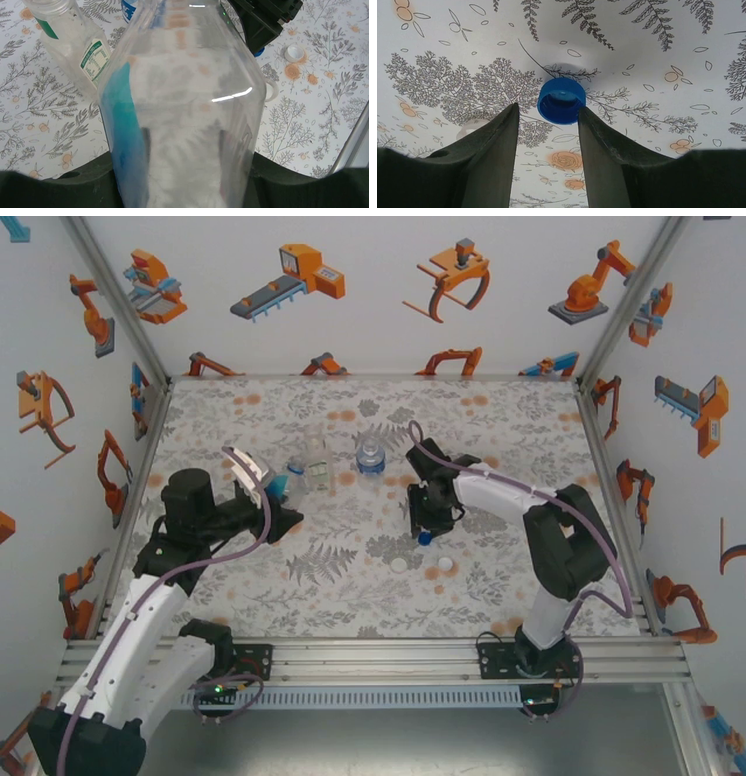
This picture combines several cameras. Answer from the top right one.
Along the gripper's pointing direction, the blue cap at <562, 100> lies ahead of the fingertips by 0.013 m.
